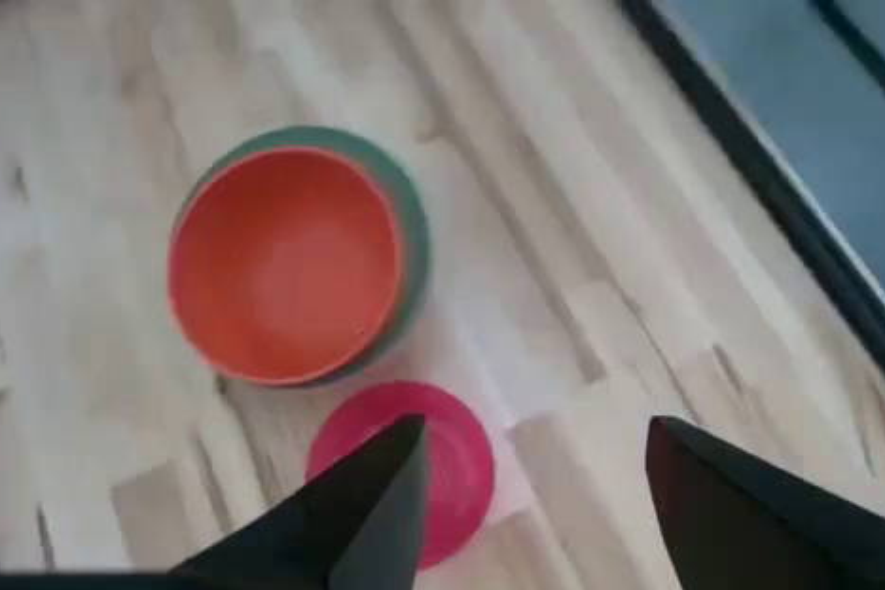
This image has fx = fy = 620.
how far ahead along the gripper direction is the green bowl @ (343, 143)
[centimeters] 31.7
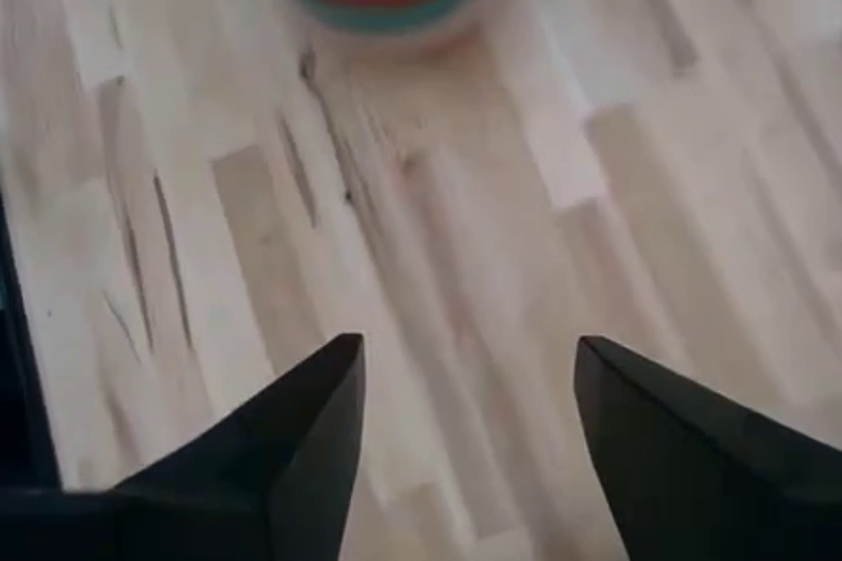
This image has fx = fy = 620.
how far ahead along the gripper direction is the green bowl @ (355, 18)
[centimeters] 29.7
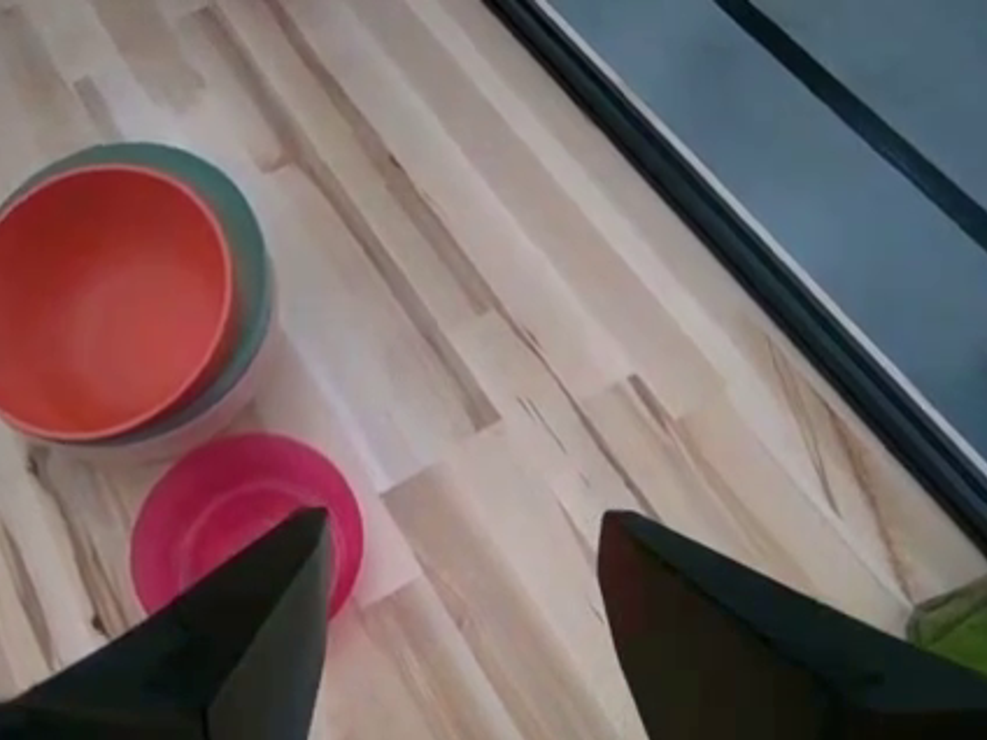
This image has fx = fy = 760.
how far ahead along the gripper direction is the green bowl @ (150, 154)
[centimeters] 34.2
